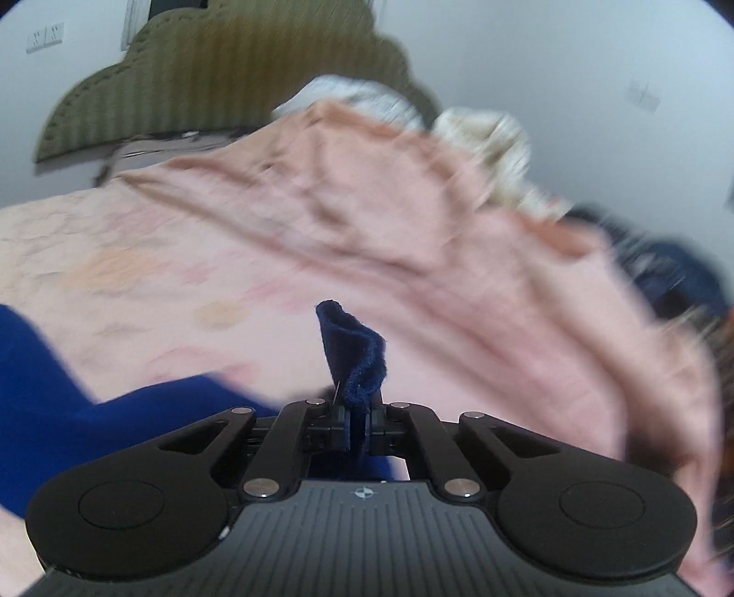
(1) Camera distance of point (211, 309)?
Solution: 0.246 meters.
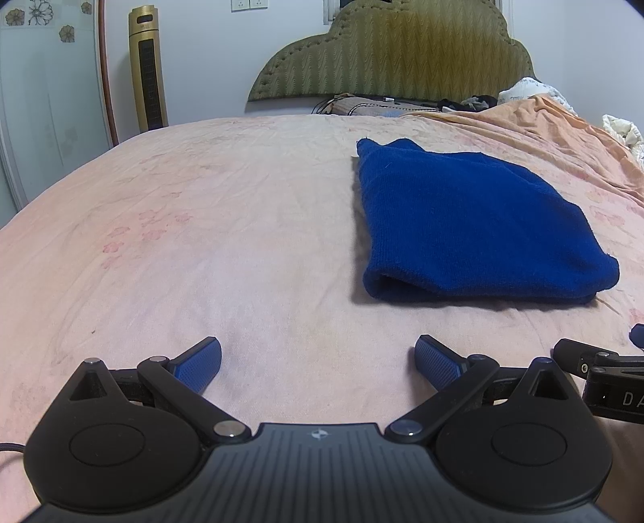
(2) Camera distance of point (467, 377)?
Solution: 0.080 meters.
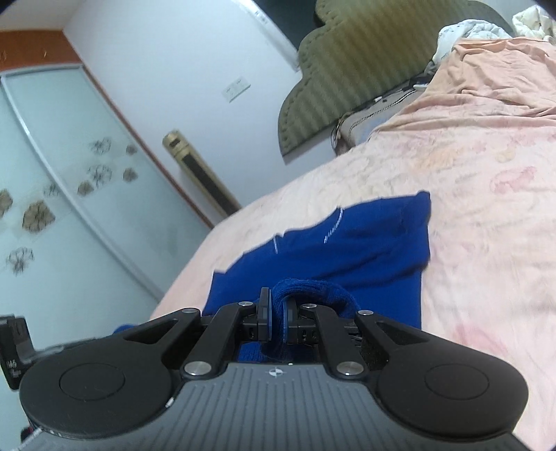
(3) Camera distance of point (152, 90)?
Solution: 1.456 meters.
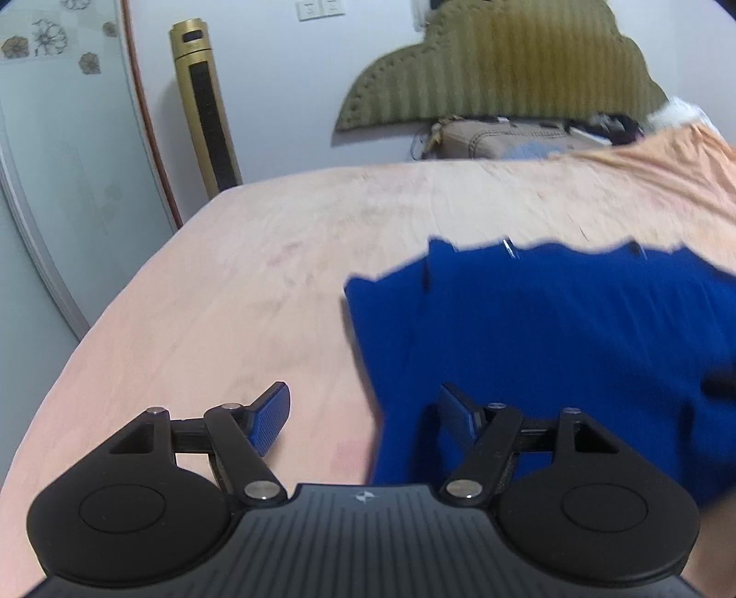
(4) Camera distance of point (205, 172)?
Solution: 1.024 meters.
